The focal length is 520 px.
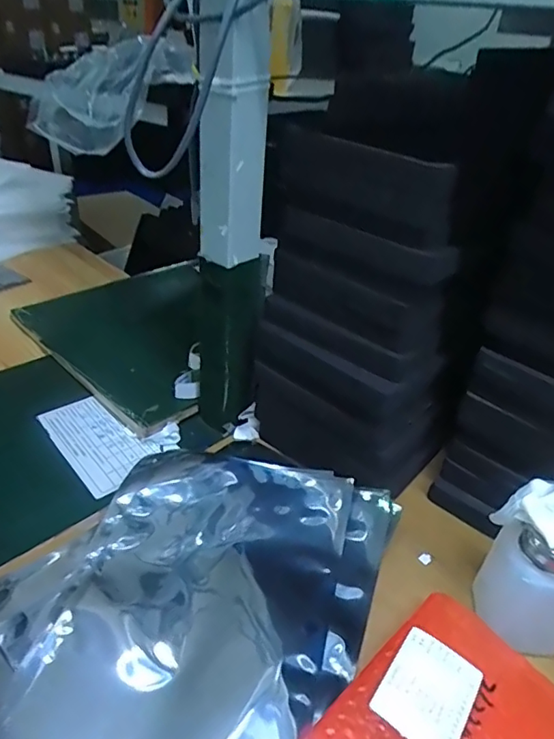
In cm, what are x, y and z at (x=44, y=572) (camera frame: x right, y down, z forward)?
(-17.7, 15.5, 39.4)

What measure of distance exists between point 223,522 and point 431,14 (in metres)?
1.234

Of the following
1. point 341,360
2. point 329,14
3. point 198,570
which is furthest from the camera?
point 329,14

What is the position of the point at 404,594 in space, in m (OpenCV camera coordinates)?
(0.100, 0.177, 0.407)

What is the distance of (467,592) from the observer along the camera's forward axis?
41.8 cm

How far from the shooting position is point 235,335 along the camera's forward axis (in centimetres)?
50.4

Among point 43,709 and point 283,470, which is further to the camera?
point 283,470

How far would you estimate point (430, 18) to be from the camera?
1.165m

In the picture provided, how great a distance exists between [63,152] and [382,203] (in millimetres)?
783

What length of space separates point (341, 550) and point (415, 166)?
0.303 meters

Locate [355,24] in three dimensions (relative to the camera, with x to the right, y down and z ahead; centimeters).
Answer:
(17.0, -74.2, 111.3)

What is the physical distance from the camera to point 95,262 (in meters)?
0.932

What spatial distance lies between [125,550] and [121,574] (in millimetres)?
21

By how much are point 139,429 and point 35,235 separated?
0.604m

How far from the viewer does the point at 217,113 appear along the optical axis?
0.378 m

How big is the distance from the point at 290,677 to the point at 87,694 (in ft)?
0.435

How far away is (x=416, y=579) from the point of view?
1.384 feet

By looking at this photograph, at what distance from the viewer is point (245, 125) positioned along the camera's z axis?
391mm

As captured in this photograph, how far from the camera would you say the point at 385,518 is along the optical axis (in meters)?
0.447

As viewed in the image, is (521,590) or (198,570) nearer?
(521,590)

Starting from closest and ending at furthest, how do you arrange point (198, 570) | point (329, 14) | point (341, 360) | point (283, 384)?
point (198, 570) < point (341, 360) < point (283, 384) < point (329, 14)

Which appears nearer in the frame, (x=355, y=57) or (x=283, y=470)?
(x=283, y=470)

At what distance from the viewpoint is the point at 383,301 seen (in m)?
0.421
